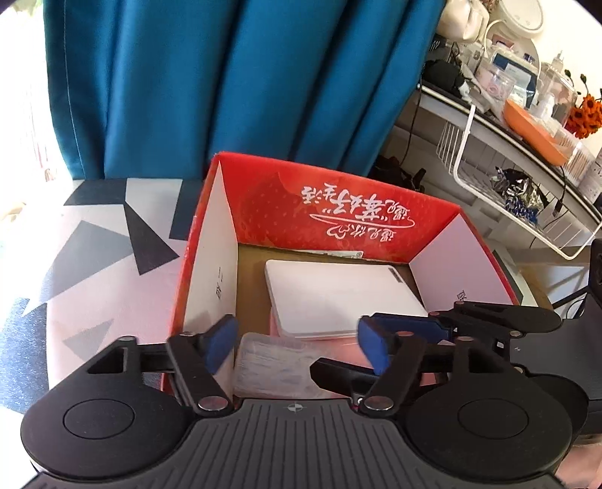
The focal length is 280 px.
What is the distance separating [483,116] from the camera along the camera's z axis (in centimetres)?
29.4

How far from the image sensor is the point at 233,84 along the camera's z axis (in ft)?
0.913

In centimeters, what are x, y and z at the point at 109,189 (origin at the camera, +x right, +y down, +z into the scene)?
(-28.9, -10.1, 36.3)

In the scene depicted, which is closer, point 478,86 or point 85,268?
point 85,268

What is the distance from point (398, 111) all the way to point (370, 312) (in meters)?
0.251

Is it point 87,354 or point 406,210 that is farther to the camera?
point 406,210

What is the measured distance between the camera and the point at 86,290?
9.84 inches

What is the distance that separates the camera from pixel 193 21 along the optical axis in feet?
0.616

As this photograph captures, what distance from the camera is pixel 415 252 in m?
0.375

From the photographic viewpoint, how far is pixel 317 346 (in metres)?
0.247

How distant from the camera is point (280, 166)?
0.886ft

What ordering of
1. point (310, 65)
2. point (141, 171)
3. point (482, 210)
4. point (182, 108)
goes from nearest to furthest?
point (310, 65)
point (182, 108)
point (141, 171)
point (482, 210)

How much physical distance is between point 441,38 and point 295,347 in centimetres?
45.8

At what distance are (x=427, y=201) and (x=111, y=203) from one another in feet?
1.413

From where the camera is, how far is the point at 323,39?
0.231 m

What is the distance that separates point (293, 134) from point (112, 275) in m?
0.283

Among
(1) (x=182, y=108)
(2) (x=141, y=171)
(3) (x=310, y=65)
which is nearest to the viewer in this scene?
(3) (x=310, y=65)

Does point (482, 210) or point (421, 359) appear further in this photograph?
point (482, 210)

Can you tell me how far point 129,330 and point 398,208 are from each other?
32.5 cm

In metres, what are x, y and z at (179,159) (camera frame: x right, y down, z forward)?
(-0.166, -0.136, 0.365)

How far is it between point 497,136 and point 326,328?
37.8 cm

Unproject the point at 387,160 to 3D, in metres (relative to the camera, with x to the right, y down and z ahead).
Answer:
(0.265, -0.270, 0.750)

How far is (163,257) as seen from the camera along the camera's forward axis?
0.310m
